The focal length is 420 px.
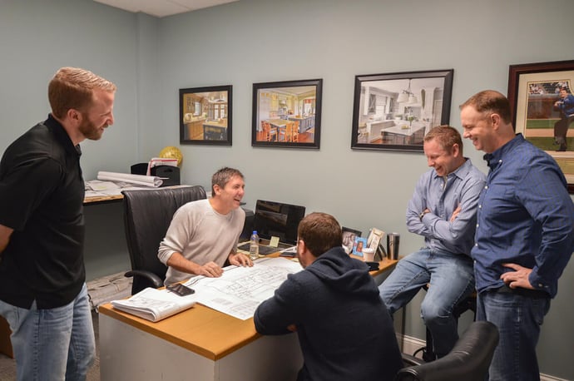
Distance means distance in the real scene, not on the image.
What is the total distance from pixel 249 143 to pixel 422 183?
1.63 metres

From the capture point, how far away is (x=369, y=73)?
2893 mm

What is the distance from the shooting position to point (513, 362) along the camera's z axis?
1.70m

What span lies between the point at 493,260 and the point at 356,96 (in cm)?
160

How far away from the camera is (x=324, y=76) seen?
3.09 m

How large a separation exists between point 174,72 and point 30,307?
3013 mm

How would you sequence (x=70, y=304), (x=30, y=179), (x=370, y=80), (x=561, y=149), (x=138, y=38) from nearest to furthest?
(x=30, y=179)
(x=70, y=304)
(x=561, y=149)
(x=370, y=80)
(x=138, y=38)

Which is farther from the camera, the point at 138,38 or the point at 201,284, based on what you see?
the point at 138,38

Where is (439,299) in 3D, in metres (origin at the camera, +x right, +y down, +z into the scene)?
(0.75, 0.54, 2.05)

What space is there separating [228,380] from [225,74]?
9.12 ft

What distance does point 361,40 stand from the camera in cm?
291

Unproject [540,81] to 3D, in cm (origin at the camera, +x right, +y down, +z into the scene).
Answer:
(142, -61, 234)

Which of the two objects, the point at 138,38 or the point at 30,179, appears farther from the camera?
the point at 138,38

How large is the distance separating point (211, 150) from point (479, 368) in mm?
3099

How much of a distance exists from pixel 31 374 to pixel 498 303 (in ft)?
5.82

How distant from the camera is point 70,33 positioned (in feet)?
11.4

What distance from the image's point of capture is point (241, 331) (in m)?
1.51

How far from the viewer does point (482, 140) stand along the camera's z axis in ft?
5.97

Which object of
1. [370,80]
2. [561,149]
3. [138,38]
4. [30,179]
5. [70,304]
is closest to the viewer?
[30,179]

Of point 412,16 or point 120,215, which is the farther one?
point 120,215

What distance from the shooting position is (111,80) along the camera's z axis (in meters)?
3.82

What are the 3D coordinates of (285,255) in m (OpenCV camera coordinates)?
(-0.01, 0.41, 2.63)

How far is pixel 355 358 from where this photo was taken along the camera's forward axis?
1.36 m
